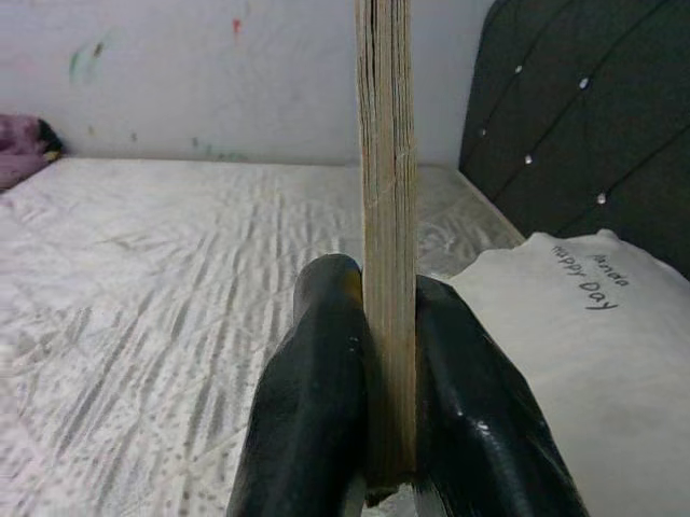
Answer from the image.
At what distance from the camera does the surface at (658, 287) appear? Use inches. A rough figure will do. 21 in
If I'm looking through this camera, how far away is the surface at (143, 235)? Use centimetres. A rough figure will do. 93 cm
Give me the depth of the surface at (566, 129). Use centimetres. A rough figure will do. 87 cm
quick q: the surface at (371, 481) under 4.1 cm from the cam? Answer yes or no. No
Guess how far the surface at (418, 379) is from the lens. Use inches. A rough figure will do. 3 in
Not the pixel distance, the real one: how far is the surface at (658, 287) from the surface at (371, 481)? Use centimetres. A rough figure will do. 60 cm
